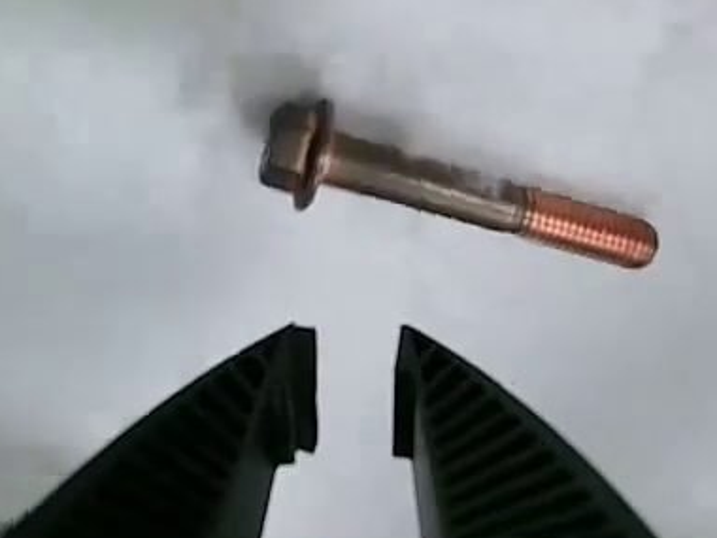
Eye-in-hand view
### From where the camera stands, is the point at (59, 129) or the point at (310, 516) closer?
the point at (59, 129)

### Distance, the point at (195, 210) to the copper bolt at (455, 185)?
5.5 centimeters

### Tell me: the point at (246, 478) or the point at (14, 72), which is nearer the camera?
the point at (246, 478)

